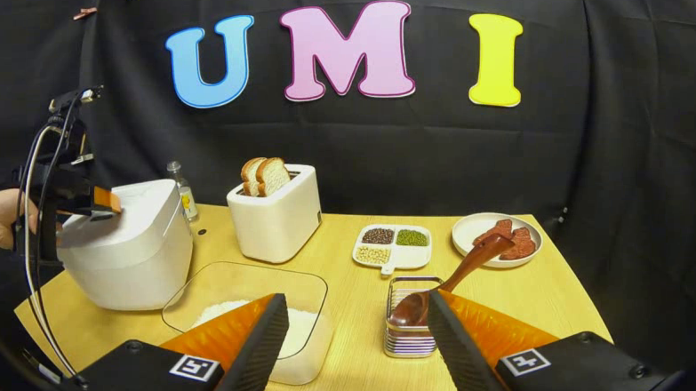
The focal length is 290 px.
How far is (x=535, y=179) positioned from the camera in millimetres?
748

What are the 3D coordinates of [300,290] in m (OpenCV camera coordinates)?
(-0.069, 0.158, 0.393)

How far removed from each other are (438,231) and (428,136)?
29.4 centimetres

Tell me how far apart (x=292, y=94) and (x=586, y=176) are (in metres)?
0.95

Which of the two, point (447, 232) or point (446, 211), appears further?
point (446, 211)

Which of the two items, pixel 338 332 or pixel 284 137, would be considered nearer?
pixel 338 332

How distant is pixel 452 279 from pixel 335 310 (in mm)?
218

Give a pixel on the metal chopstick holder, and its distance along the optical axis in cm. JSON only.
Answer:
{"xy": [411, 330], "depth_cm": 29.0}

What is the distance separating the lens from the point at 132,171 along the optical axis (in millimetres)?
861

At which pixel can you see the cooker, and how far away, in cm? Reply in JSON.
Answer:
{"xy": [126, 244], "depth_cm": 32.4}

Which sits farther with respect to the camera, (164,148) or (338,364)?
(164,148)

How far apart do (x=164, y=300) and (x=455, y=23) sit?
96.4 cm

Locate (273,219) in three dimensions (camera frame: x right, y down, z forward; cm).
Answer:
(-13.7, 5.1, 51.0)

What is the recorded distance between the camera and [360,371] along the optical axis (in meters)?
0.30

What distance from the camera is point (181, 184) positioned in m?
0.68

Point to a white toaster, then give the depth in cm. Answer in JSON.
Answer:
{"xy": [276, 213], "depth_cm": 51.2}

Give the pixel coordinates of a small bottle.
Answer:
(182, 187)

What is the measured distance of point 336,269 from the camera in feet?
1.74

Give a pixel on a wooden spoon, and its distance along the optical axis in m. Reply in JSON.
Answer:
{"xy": [460, 272], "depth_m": 0.281}

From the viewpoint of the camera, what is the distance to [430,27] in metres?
0.60

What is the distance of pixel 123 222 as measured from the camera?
1.213 feet

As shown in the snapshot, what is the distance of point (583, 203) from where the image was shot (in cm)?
68.6
